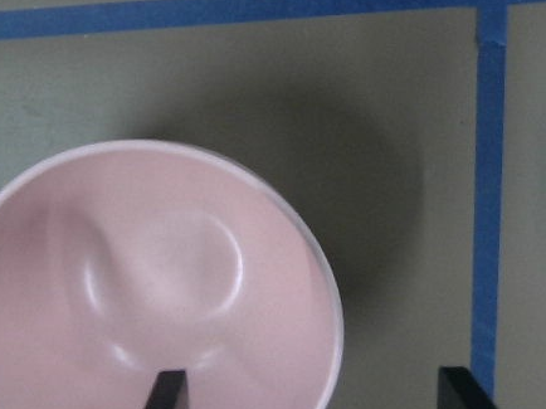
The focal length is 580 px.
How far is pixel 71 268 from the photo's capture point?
0.733ft

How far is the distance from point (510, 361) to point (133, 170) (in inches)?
6.53

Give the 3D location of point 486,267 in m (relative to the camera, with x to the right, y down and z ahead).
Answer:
(0.082, 0.024, 0.226)

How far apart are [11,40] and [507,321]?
8.49 inches

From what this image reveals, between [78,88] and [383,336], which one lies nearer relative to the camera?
[78,88]

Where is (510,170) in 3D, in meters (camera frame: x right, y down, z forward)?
(0.087, -0.013, 0.215)

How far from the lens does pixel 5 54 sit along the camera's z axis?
8.26 inches

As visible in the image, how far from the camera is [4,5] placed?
205mm

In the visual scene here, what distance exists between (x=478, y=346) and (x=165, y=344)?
0.12 meters

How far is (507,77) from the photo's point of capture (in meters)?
0.21

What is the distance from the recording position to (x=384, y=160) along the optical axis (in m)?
0.22

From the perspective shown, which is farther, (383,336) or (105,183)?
(383,336)

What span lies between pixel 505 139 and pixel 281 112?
0.08 m

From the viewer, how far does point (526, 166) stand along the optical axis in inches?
8.45

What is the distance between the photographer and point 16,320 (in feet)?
0.67

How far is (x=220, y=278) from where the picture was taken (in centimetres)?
22.9

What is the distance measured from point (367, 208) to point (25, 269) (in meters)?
0.13

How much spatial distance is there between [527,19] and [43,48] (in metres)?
0.17

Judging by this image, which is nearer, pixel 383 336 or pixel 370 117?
pixel 370 117

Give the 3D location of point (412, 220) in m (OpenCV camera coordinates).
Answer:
(0.053, 0.006, 0.222)

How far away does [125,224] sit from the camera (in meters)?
0.23
